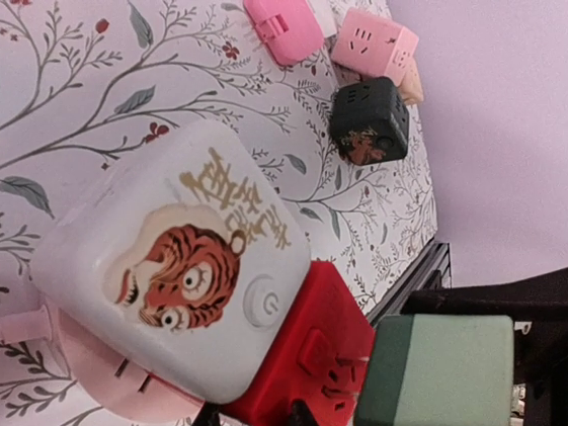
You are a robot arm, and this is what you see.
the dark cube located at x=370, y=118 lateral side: right
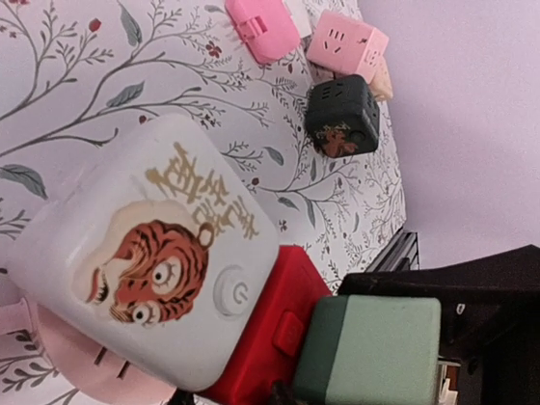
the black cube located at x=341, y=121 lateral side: right
